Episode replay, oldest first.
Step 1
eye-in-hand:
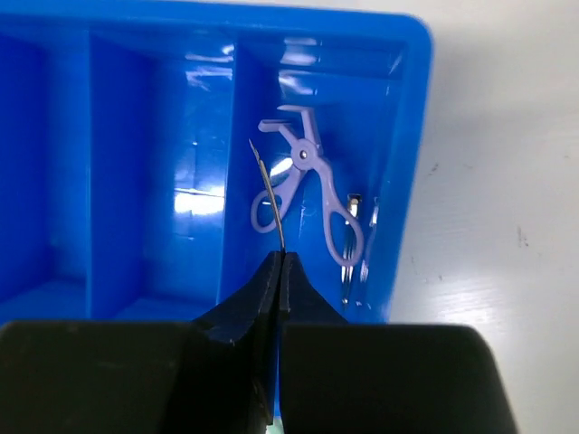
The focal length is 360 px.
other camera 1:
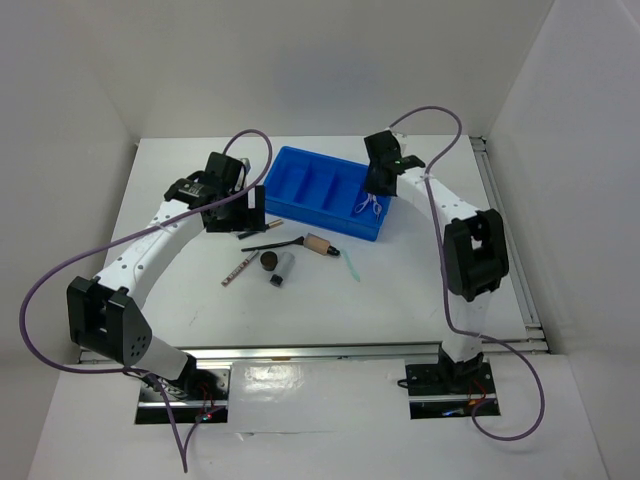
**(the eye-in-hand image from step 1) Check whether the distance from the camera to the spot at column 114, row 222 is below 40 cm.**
Yes.

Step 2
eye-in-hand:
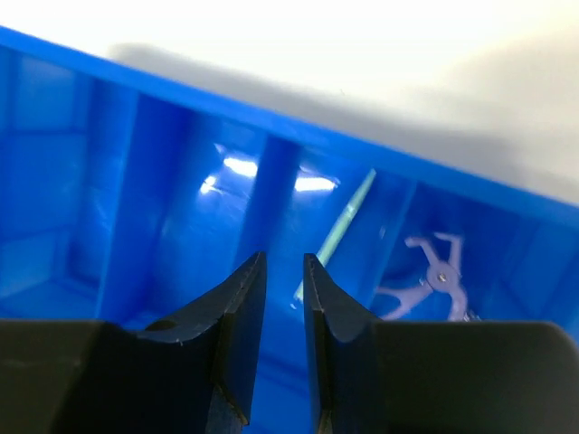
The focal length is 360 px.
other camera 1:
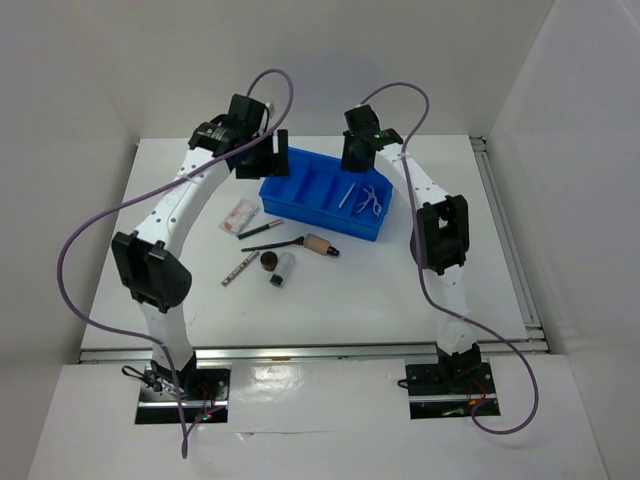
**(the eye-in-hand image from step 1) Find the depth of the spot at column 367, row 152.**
Somewhere near 23.2 cm.

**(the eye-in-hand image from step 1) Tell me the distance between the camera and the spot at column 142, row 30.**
17.6 cm or so.

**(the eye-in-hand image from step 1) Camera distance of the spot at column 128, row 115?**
Maybe 22.9 cm.

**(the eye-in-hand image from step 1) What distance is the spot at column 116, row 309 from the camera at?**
Around 24.3 cm.

